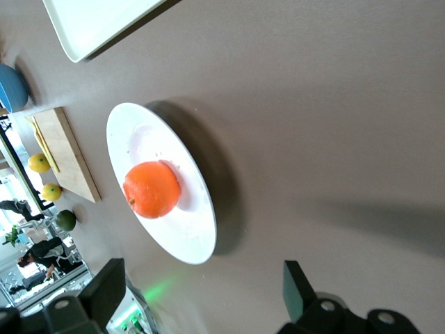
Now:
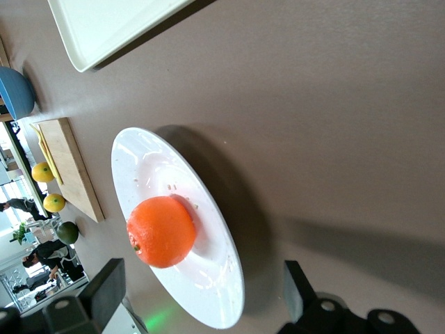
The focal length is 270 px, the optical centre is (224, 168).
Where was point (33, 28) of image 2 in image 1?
[25, 25]
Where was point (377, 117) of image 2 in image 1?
[288, 76]
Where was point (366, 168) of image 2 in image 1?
[287, 113]
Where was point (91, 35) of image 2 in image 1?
[83, 29]
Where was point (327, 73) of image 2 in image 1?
[256, 49]
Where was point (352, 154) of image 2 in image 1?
[278, 105]
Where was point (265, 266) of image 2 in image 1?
[234, 206]
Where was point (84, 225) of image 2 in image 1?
[81, 210]
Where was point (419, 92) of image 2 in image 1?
[307, 58]
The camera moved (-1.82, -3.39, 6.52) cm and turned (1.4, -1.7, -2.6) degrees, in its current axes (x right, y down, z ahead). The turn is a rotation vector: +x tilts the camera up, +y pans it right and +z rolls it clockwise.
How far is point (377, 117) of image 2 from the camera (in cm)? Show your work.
Match in image 1: (288, 76)
Lens distortion: small
Corrected for the turn = (288, 76) rotated by (-1.4, 1.7, 2.6) degrees = (300, 86)
Disparity in x = 300 − 377 = -77 px
Pixels from centre = 300 − 224 = 76 px
Depth = (focal length × move right − pixels from centre × move ahead) ÷ disparity = (270 × (-1.82) − 76 × 6.52) ÷ (-77) = (-491.4 − 495.52) ÷ (-77) = -986.92 ÷ (-77) = 12.8 cm
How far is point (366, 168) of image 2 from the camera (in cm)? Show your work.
Match in image 1: (287, 113)
Lens distortion: small
Corrected for the turn = (287, 113) rotated by (-1.4, 1.7, 2.6) degrees = (297, 123)
Disparity in x = 297 − 366 = -69 px
Pixels from centre = 297 − 224 = 73 px
Depth = (focal length × move right − pixels from centre × move ahead) ÷ disparity = (270 × (-1.82) − 73 × 6.52) ÷ (-69) = (-491.4 − 475.96) ÷ (-69) = -967.36 ÷ (-69) = 14.0 cm
